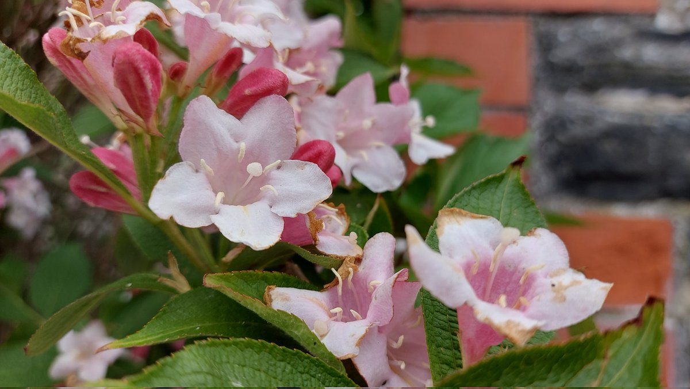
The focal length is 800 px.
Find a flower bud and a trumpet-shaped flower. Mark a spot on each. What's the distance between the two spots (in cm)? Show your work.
Flower bud: pixel (138, 80), depth ≈ 15.2 cm
Trumpet-shaped flower: pixel (501, 279), depth ≈ 14.9 cm
Offset across the image ≈ 7.8 cm
Depth offset = 15.2 - 14.9 = 0.3 cm
Total distance = √(offset across the image² + depth offset²) = √(7.8² + 0.3²) = 7.8 cm
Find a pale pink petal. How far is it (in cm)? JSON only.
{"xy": [566, 298], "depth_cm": 13.8}
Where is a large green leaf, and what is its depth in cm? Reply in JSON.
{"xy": [494, 205], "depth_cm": 16.3}
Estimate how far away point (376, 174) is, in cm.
19.8
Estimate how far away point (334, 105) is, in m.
0.192
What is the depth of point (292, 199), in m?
0.154
